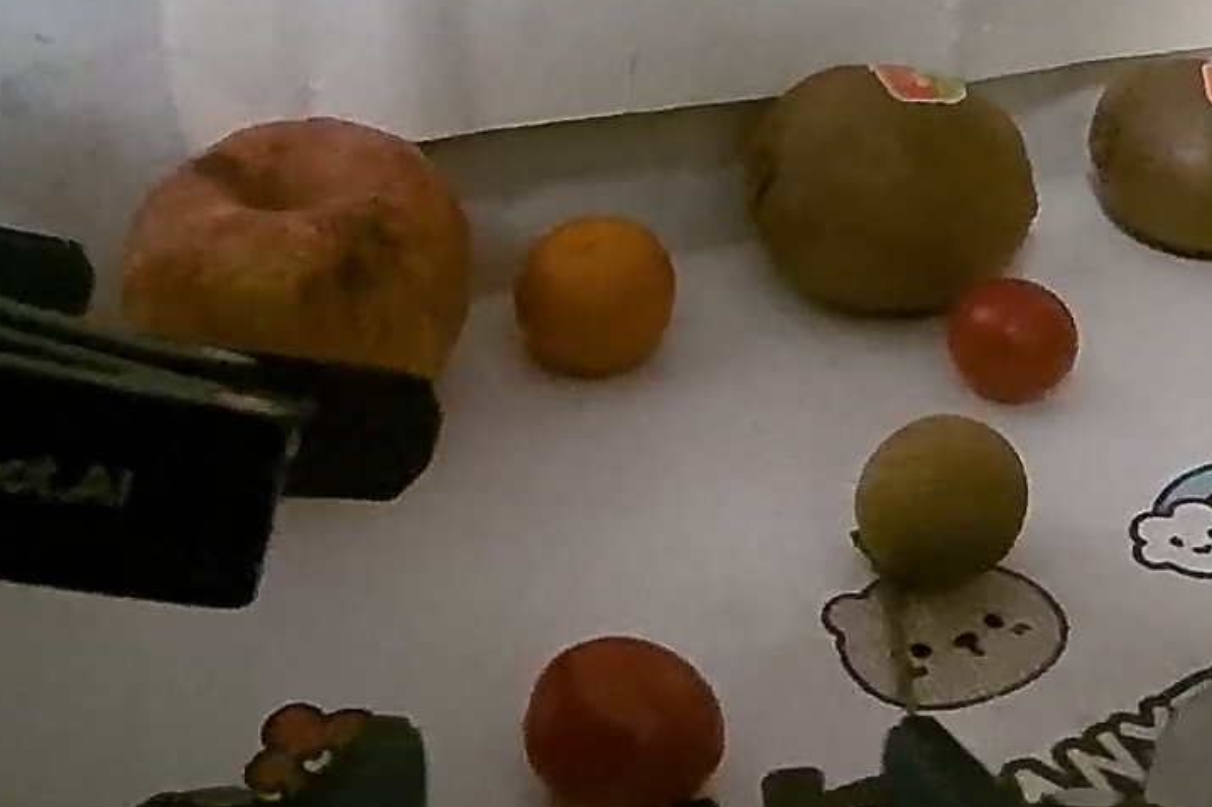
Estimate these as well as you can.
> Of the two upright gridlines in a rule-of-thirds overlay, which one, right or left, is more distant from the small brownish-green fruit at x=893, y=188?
left
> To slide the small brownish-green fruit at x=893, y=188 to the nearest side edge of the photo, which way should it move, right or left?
right
